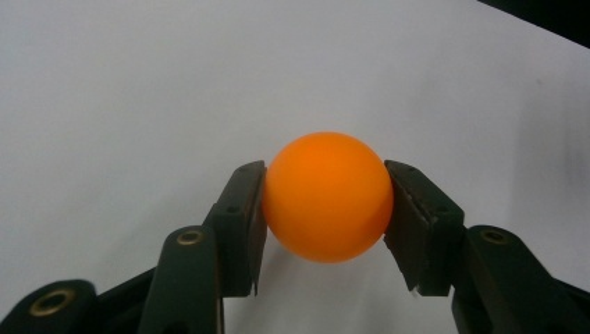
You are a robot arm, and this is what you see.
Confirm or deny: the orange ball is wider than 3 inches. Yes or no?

No

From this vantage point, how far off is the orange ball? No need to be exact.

3 inches

